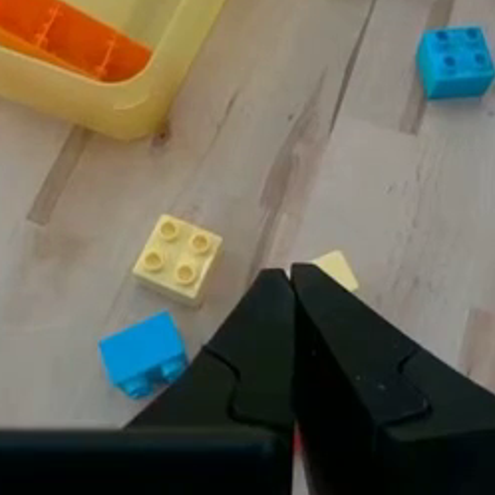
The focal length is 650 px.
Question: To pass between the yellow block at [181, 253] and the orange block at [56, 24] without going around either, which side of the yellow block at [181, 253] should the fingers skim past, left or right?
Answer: left

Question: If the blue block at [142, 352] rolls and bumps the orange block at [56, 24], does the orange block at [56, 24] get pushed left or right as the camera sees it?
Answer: left

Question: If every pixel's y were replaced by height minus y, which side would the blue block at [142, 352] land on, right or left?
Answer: left

